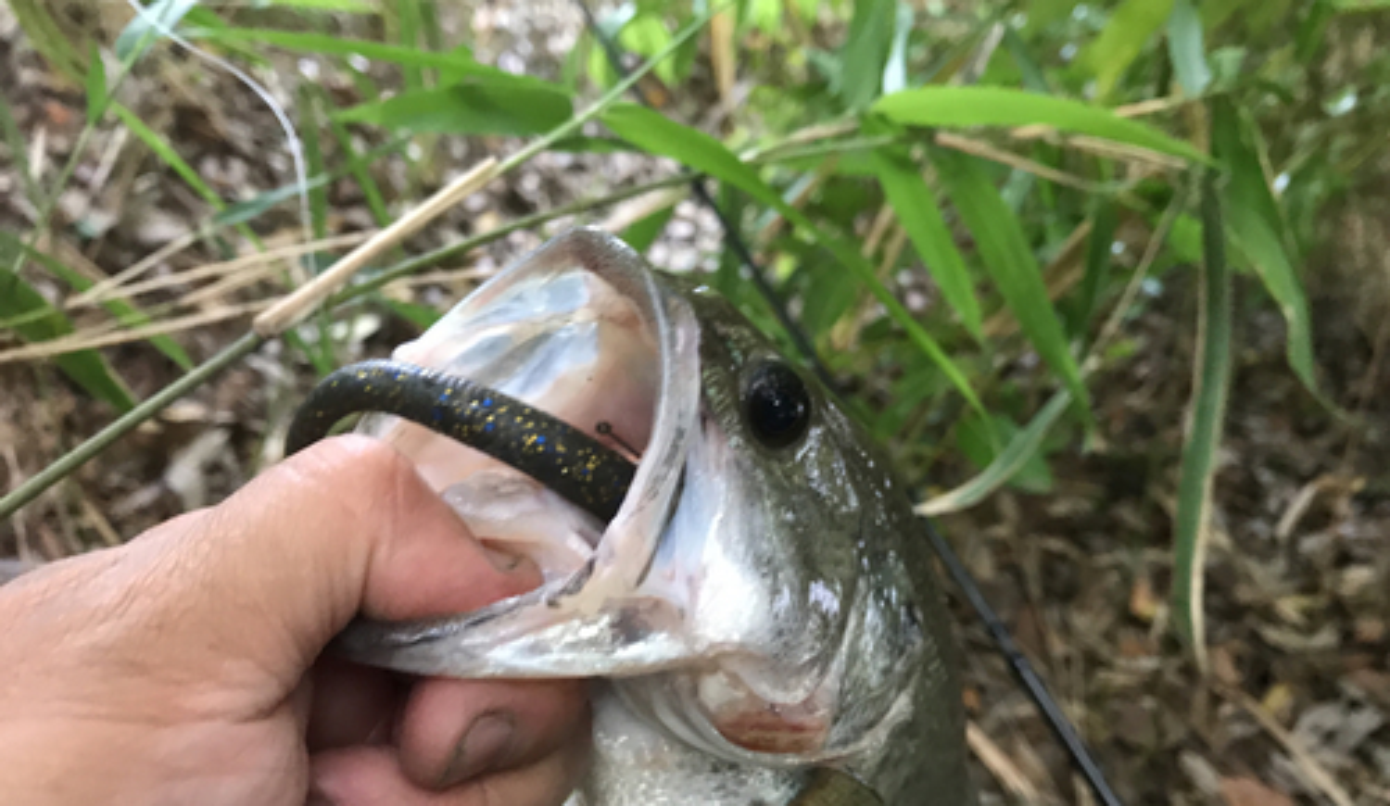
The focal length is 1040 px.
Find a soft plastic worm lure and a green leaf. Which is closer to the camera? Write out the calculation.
Soft plastic worm lure: at (471, 426), depth ≈ 13.5 cm
Green leaf: at (1202, 423), depth ≈ 21.7 cm
Compare the depths: 13.5 < 21.7
Answer: soft plastic worm lure
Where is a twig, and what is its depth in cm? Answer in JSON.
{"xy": [371, 251], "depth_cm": 20.6}
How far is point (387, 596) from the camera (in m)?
0.137
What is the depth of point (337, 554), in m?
0.131
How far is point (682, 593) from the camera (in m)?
0.139
